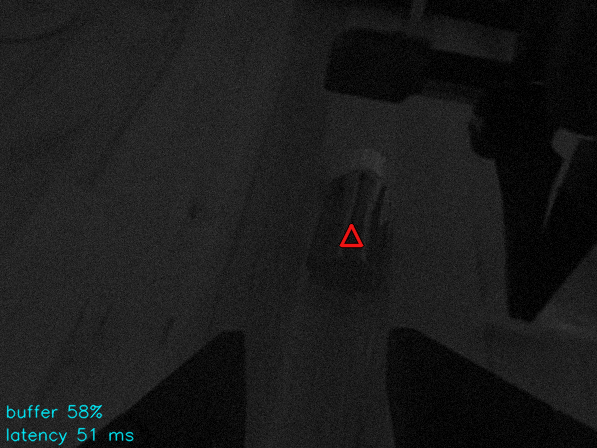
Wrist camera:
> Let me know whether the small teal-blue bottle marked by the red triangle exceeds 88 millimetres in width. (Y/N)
N
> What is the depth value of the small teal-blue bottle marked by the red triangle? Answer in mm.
310
